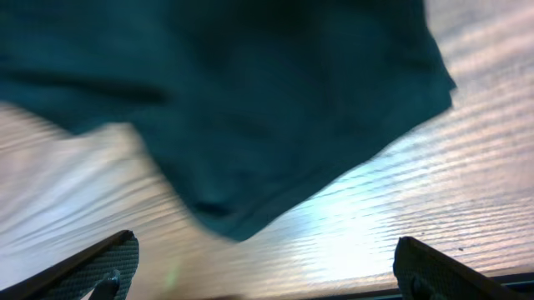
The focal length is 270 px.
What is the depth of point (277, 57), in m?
0.125
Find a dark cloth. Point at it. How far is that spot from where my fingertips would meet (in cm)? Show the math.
Where the fingertips would meet: pixel (265, 246), depth ~ 9.5 cm
Dark cloth: pixel (265, 90), depth ~ 13.4 cm
Forward = object depth - fingertip depth = 13.4 - 9.5 = 3.9 cm
Right of the fingertips ~ 0.0 cm
Down from the fingertips ~ -6.4 cm
Distance = sqrt(forward**2 + right**2 + down**2) = sqrt(3.9**2 + 0.0**2 + (-6.4)**2) = 7.5 cm
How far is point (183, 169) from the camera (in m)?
0.167
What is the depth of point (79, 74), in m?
0.136
